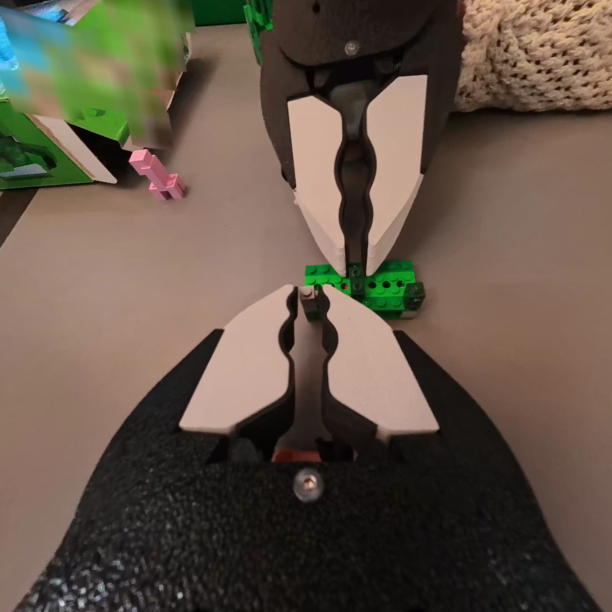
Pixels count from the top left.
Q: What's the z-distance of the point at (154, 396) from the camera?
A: 0.070 m.
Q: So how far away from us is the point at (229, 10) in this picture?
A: 0.360 m.
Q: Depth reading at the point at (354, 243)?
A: 0.185 m.
